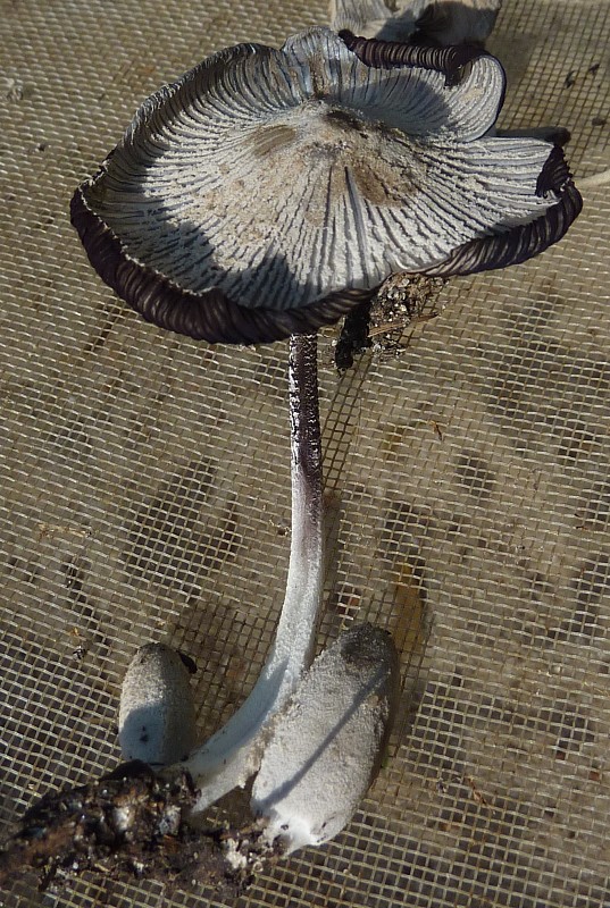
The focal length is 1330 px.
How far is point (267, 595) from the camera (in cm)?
19.6
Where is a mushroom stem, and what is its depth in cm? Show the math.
Position in the image: (298, 599)
Endpoints: (206, 807), (315, 337)
Size in the image = sqrt((315 - 206)^2 + (807 - 337)^2) = 482 px
Real size ≈ 6.5 cm
Distance = focal length * real size / size in the image = 1330 * 6.5 / 482 = 17.9 cm
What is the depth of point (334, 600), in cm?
19.4
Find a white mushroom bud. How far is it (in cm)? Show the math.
Position in the image: (328, 740)
Endpoints: (283, 849), (378, 629)
Size in the image = sqrt((378 - 283)^2 + (849 - 629)^2) = 240 px
Real size ≈ 3.0 cm
Distance = focal length * real size / size in the image = 1330 * 3.0 / 240 = 16.6 cm
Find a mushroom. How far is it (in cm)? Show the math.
Position in the image: (310, 243)
Endpoints: (202, 805), (361, 39)
Size in the image = sqrt((361 - 202)^2 + (805 - 39)^2) = 782 px
Real size ≈ 9.5 cm
Distance = focal length * real size / size in the image = 1330 * 9.5 / 782 = 16.2 cm
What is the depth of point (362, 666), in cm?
17.4
